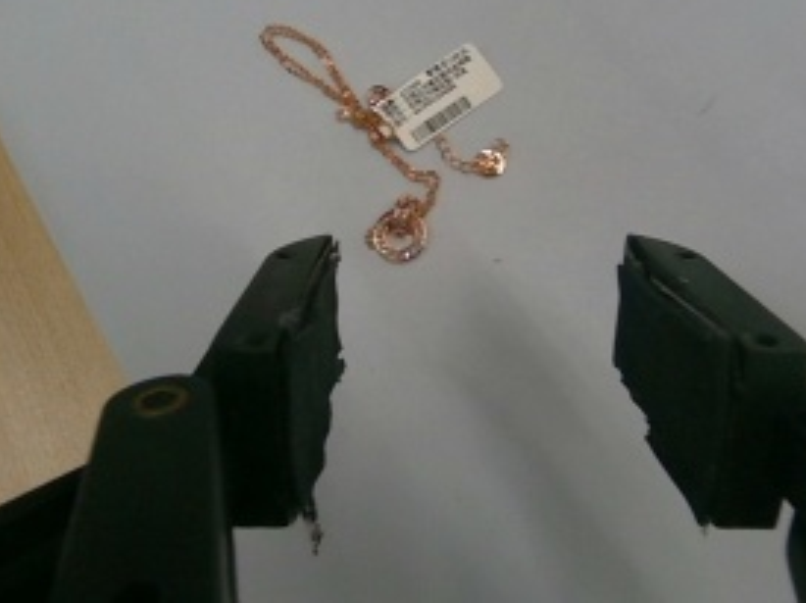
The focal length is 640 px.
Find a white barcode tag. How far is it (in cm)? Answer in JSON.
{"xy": [442, 95], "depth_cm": 16.1}
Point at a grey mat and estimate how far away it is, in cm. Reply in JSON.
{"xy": [689, 75], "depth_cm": 16.2}
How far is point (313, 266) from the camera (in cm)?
9.0
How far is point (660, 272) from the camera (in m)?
0.086
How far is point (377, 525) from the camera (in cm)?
13.7
